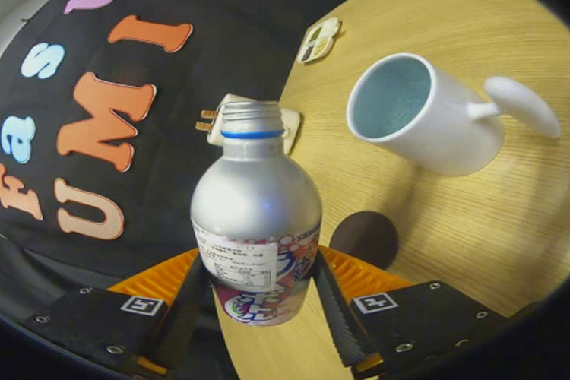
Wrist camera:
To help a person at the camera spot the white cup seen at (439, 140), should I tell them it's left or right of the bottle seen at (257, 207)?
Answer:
right
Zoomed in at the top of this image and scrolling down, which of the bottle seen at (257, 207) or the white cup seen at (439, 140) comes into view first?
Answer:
the white cup
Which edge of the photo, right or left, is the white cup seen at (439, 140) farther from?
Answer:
left
